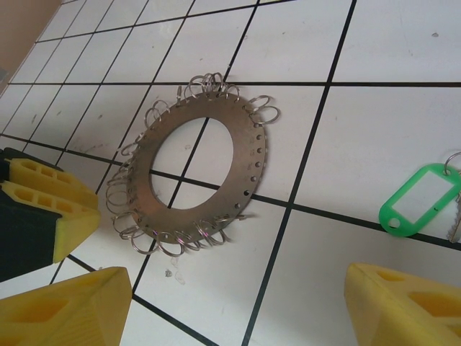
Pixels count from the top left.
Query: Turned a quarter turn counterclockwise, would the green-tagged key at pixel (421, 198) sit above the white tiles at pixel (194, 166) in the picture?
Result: Yes.
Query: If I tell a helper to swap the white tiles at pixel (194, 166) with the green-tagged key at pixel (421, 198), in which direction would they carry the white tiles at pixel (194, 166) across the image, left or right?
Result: Right.
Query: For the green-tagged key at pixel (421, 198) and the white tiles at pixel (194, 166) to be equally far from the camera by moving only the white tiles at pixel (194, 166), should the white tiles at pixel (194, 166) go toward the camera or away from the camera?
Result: Toward the camera.
